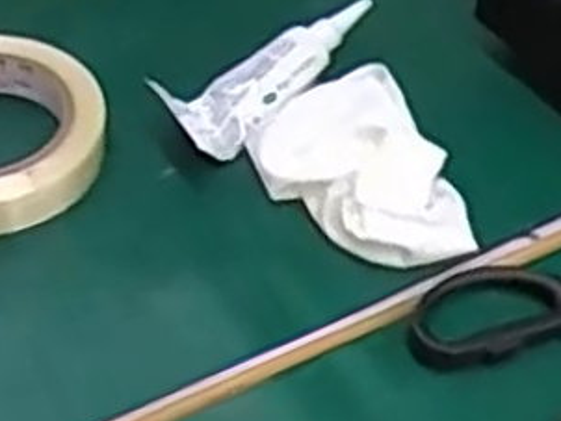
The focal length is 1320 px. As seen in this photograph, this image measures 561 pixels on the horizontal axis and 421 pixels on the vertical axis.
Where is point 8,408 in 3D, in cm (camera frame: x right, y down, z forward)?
(-10.0, 7.3, 47.9)

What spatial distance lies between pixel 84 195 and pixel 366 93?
135mm

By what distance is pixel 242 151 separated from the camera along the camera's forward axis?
593mm

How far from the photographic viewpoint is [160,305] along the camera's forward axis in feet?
1.718

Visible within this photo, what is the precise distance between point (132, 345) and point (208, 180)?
102 mm

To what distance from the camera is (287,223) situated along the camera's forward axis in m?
0.560

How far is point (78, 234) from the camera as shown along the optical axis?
0.558 m

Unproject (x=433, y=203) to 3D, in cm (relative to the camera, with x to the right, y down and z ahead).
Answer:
(6.3, -0.3, 55.7)

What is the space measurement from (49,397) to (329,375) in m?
0.107

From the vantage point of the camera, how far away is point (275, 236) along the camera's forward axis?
1.820ft

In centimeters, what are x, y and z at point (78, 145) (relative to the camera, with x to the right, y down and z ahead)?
(-8.6, -2.8, 55.8)

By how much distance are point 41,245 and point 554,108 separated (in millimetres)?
275

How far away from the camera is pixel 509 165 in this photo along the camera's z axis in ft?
2.225

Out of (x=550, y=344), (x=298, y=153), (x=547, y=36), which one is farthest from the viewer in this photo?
(x=547, y=36)

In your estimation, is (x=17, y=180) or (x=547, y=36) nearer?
(x=17, y=180)

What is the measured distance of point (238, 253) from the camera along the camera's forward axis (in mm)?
548

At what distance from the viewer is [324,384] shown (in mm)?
507

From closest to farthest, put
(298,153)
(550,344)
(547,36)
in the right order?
(550,344) → (298,153) → (547,36)

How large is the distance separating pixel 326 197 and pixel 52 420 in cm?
14.8

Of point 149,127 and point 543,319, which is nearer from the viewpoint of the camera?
point 543,319

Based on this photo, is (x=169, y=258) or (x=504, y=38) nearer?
(x=169, y=258)

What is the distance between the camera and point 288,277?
0.539 m
